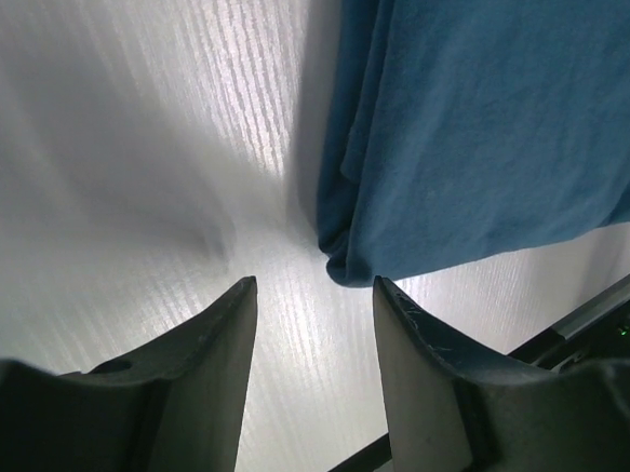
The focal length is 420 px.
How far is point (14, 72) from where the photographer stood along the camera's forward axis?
0.319 ft

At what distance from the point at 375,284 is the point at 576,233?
0.144 m

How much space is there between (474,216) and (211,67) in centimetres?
12.0

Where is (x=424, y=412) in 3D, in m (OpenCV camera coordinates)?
(0.020, 0.033, 0.079)

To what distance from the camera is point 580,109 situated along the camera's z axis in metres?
0.177

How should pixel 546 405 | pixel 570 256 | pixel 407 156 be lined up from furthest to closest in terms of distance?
pixel 570 256, pixel 407 156, pixel 546 405

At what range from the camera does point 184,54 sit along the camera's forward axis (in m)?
0.113

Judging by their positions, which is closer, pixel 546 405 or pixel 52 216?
pixel 546 405

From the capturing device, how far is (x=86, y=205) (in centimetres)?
12.0

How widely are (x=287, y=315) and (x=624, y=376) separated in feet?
0.514

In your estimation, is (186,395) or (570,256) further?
(570,256)

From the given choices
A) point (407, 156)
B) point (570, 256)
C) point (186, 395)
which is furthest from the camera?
point (570, 256)

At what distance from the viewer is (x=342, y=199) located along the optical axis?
15.9 cm

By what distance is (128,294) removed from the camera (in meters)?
0.140

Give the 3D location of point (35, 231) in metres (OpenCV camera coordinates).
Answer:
(-0.077, -0.001, 0.116)

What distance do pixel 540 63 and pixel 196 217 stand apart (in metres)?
0.136

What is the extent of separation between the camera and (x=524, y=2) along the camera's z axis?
136mm

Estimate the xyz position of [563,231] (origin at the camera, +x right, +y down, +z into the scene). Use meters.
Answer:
(0.128, -0.002, 0.215)

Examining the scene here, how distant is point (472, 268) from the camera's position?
241 millimetres

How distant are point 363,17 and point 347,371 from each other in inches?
6.87

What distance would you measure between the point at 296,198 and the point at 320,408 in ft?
0.451

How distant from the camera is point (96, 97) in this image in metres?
0.108

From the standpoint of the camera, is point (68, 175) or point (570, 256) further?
point (570, 256)
